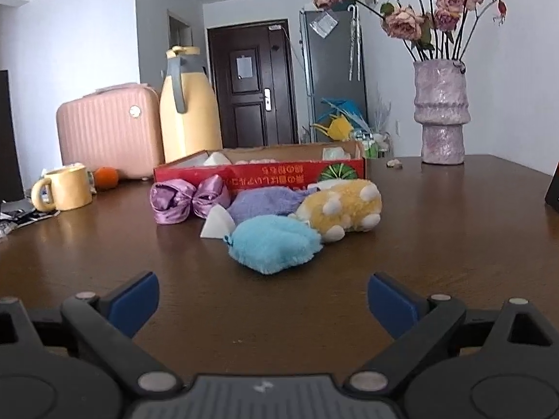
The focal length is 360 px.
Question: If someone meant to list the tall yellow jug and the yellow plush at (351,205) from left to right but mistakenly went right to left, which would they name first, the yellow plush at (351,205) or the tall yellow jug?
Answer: the yellow plush

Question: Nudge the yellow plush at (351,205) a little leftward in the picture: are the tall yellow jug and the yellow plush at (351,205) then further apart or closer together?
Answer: closer together

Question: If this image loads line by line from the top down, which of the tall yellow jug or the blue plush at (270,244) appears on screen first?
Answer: the tall yellow jug

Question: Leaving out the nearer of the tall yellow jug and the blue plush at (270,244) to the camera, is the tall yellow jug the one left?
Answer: yes

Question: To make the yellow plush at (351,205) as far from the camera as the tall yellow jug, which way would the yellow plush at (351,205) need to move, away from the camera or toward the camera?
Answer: away from the camera

